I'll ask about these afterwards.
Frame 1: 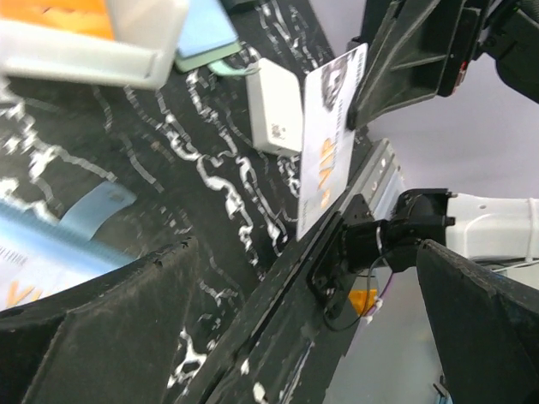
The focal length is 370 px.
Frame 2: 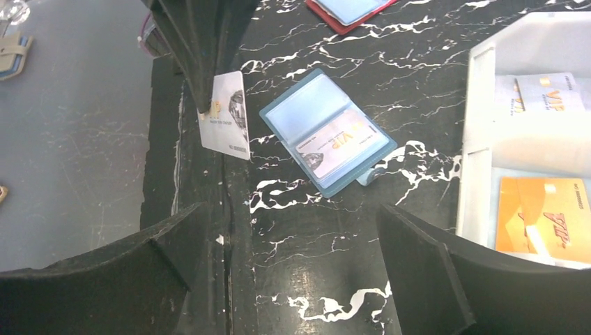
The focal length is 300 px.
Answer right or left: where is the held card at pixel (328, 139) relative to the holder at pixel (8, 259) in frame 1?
Right
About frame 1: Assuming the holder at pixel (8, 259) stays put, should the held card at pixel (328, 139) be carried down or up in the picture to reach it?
Down
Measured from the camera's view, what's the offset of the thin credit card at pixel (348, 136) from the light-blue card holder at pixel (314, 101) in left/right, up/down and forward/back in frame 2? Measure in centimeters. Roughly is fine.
Right by 4 centimetres, then down by 5 centimetres, then back by 3 centimetres
